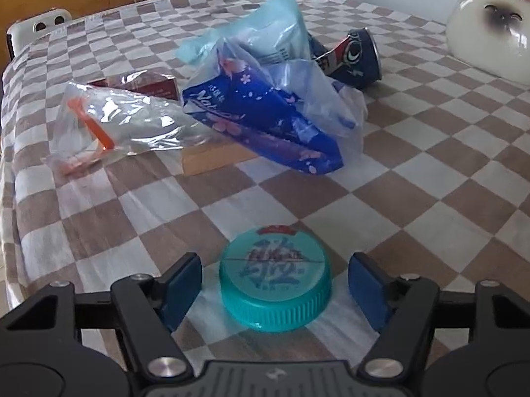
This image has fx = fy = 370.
**Question:** To approach the teal bottle cap near 275,281 from the side away from the orange razor near 97,131, do I come in from the right or left, in the camera view?
**Answer:** Right.

**Question:** Does the white cat-shaped ceramic near 507,34 miss out on being the more distant of it and the blue plastic wrapper near 271,112 from the lens?
**Answer:** No.

**Question:** Rotate this picture by 180°. Which side is the crushed blue can near 352,58 on relative to the white cat-shaped ceramic near 507,34, left or right?
**Answer:** Right.

**Question:** In a nearest-first ordering of the orange razor near 97,131 and the white cat-shaped ceramic near 507,34 by distance from the camera, would placing the white cat-shaped ceramic near 507,34 second be correct or wrong?
**Answer:** Correct.

**Question:** Cropping steadily from the right border, which object starts losing pixels first: the white cat-shaped ceramic near 507,34 or the teal bottle cap near 275,281?
**Answer:** The white cat-shaped ceramic.

**Question:** If the orange razor near 97,131 were slid sideways to the nearer side edge of the photo, which edge would it reach, right or left?
**Answer:** Left.

